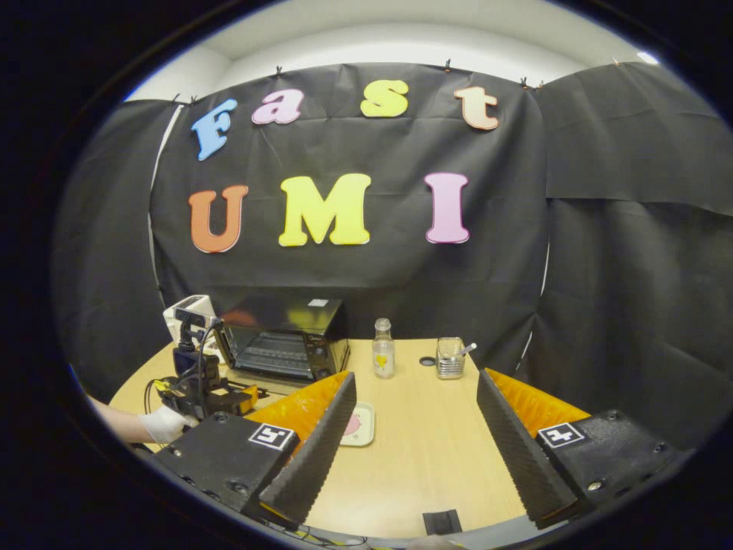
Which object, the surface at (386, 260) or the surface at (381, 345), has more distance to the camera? Of the pair the surface at (386, 260) and the surface at (381, 345), the one farther out is the surface at (386, 260).
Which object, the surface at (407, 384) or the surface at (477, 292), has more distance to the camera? Of the pair the surface at (407, 384) and the surface at (477, 292), the one farther out is the surface at (477, 292).
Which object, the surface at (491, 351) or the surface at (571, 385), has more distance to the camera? Of the pair the surface at (491, 351) and the surface at (571, 385), the one farther out is the surface at (491, 351).
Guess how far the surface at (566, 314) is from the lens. The distance from the camera to the surface at (566, 314) is 66.0 cm.
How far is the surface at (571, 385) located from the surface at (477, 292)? The Euclidean distance from the surface at (571, 385) to the surface at (477, 292) measures 57.9 cm.
